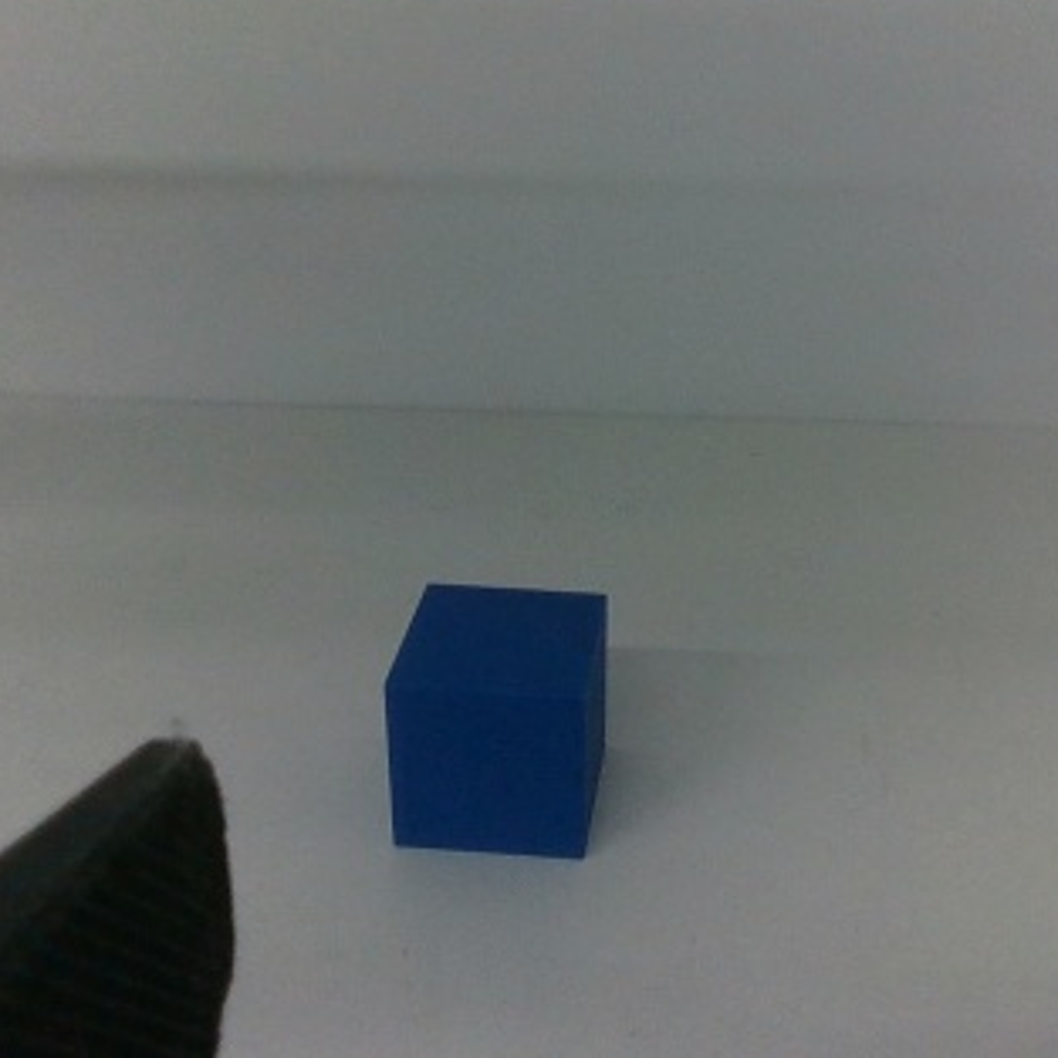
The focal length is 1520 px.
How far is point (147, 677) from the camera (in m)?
0.47
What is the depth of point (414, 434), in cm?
63.9
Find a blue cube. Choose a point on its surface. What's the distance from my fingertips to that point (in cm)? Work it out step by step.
Where the fingertips would meet: pixel (687, 869), depth: about 11.9 cm
Blue cube: pixel (498, 674), depth: about 37.8 cm
Forward = object depth - fingertip depth = 37.8 - 11.9 = 25.9 cm
Right of the fingertips: about -3.1 cm
Down from the fingertips: about 2.2 cm
Distance = sqrt(forward^2 + right^2 + down^2) = sqrt(25.9^2 + (-3.1)^2 + 2.2^2) = 26.2 cm
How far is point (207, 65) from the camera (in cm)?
60.7
